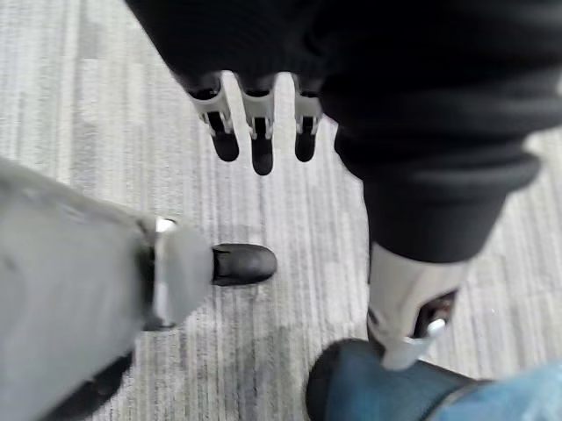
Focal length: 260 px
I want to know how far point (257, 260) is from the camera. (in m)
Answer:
0.449 m
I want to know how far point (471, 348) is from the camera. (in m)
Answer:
0.543 m
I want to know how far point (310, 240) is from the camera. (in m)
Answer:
0.507 m
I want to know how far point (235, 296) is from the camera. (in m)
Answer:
0.459 m
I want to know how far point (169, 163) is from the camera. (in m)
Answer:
0.455 m
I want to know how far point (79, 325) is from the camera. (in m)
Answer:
0.092 m
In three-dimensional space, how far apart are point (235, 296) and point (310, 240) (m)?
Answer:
0.168 m
